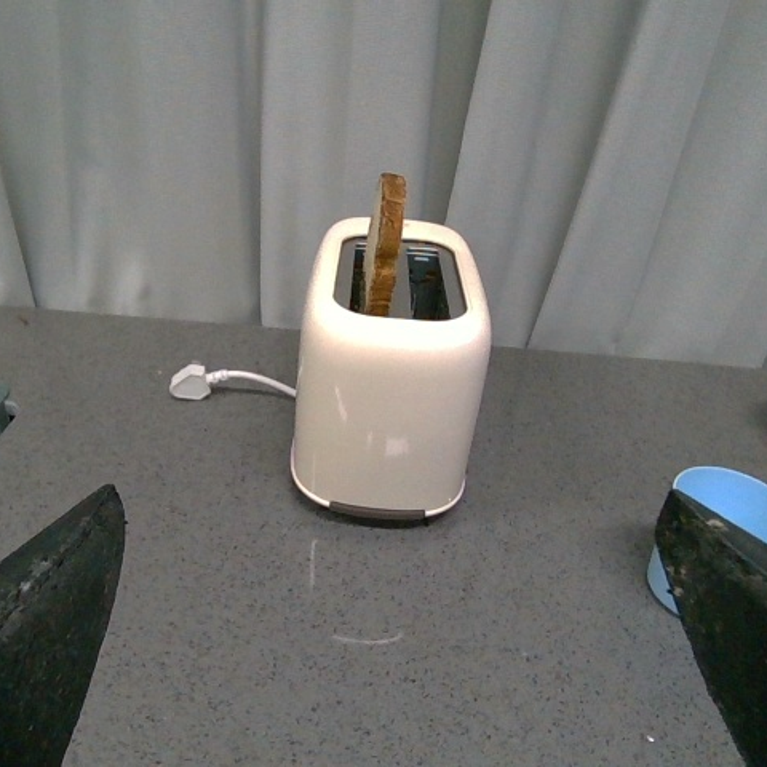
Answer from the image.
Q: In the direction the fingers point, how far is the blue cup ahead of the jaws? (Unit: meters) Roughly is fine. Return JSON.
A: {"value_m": 0.26}
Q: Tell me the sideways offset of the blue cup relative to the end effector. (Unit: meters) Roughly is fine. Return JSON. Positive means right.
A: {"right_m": 0.27}
